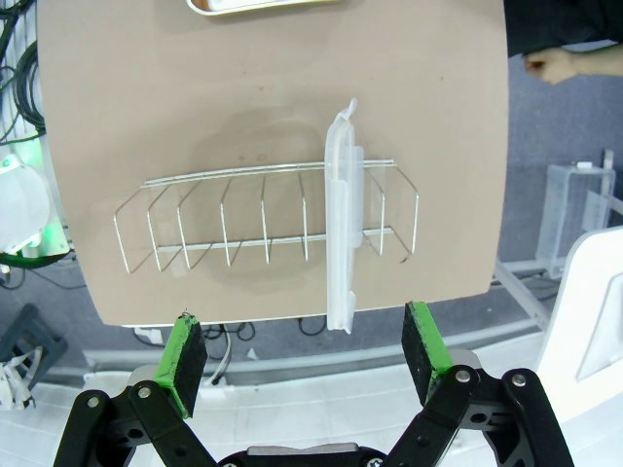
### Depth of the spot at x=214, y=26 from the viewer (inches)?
13.1 in

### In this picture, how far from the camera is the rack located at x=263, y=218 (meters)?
0.413 m

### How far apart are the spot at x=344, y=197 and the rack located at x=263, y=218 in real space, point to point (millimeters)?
180 mm

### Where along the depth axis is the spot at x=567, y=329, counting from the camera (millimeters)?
559 mm

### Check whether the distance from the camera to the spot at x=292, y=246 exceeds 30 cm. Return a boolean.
true

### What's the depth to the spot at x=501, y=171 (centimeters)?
41.6 cm

